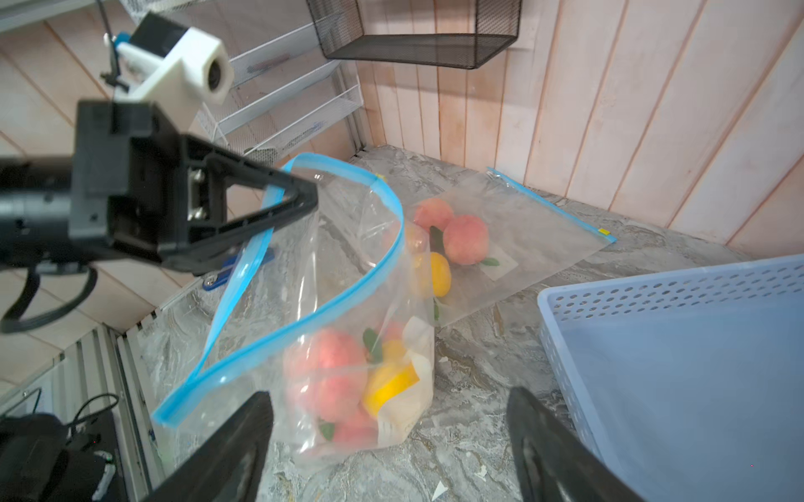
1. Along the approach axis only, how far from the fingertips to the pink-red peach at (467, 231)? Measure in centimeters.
About 35.0 cm
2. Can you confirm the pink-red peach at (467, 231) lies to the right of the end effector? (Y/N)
Y
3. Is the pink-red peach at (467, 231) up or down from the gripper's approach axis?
Down
